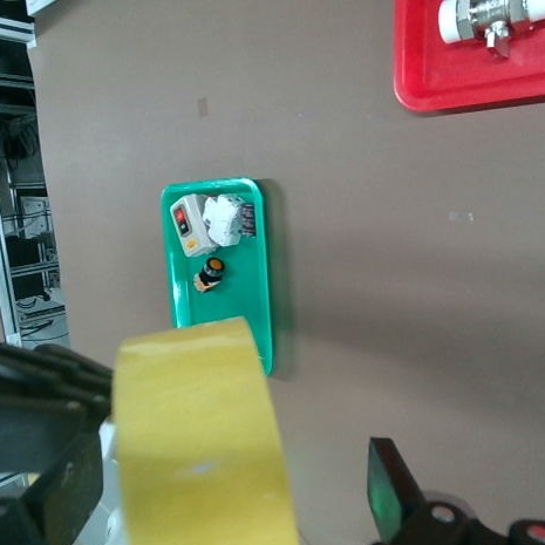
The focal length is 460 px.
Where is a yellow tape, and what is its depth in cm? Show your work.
Position in the image: (205, 495)
Opposite edges: (120, 464), (279, 438)
Span in pixels = √((279 - 120)² + (464 - 438)²) = 161 px
Physical span ≈ 4.7 cm
Distance = focal length × physical span / span in pixels = 460 × 4.7 / 161 = 13.4 cm
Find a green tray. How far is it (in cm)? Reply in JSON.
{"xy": [242, 293], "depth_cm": 79.1}
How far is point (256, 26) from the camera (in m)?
0.673
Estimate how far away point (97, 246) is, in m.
1.144
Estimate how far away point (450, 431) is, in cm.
58.6
